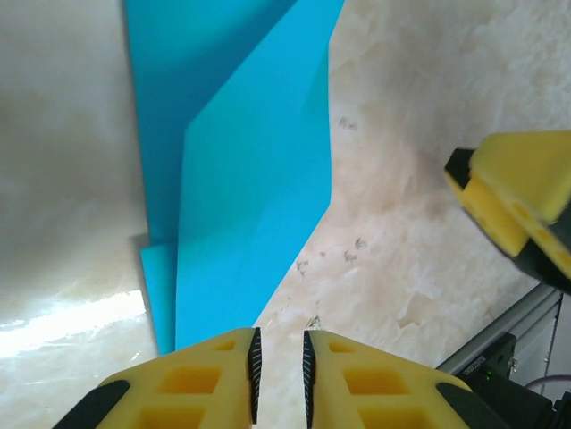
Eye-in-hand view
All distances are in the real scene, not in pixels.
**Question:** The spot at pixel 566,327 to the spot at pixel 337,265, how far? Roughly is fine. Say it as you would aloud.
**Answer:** fifty-nine centimetres

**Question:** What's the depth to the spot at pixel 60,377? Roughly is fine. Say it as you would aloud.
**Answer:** twelve centimetres

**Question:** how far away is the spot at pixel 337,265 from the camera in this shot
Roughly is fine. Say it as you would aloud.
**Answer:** twenty centimetres

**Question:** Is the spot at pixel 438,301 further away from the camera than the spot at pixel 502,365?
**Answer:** no

